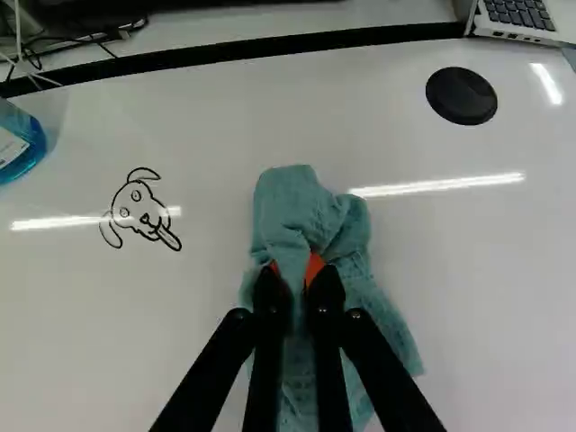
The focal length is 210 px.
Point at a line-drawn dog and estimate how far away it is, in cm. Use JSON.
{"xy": [135, 211], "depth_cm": 23.4}
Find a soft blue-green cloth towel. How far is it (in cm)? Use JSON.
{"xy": [299, 218], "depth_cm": 15.5}
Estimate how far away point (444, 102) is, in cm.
26.4
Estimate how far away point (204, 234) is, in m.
0.227
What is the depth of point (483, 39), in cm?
29.1
